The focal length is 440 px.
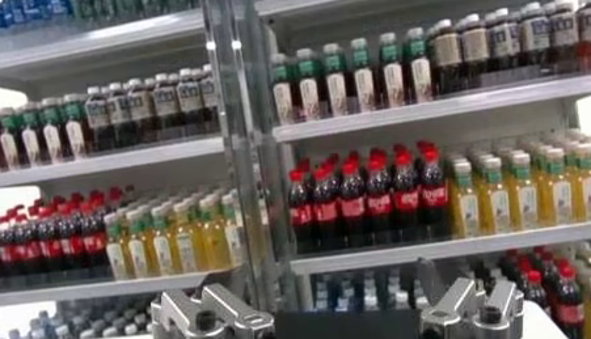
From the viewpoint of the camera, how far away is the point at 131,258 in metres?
1.280

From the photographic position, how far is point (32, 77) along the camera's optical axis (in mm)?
1585

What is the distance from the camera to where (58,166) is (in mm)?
1293

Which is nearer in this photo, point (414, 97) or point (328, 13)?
point (414, 97)

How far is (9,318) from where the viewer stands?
2130 millimetres

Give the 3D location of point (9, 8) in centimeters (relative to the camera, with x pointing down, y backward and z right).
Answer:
(-48.1, -135.8, -85.1)

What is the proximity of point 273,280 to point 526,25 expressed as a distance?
0.903 metres

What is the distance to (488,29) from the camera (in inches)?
42.55

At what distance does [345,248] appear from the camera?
45.85 inches

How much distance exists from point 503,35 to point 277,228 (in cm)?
76.2

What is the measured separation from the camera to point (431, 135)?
1.407 meters

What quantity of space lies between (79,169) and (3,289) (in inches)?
18.28

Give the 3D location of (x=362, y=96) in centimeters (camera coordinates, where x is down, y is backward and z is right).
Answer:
(-19.4, -114.7, 17.8)

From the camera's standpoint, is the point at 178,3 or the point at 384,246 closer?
the point at 384,246

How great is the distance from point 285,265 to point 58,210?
816 mm

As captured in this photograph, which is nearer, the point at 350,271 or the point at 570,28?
the point at 570,28

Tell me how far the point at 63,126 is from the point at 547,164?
134.8 centimetres

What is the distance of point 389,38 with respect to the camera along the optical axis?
112.9 centimetres

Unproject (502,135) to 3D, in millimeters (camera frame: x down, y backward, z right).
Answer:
(-112, -1386, 681)

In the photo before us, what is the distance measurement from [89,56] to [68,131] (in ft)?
0.831

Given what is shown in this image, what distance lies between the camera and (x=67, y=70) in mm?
1536
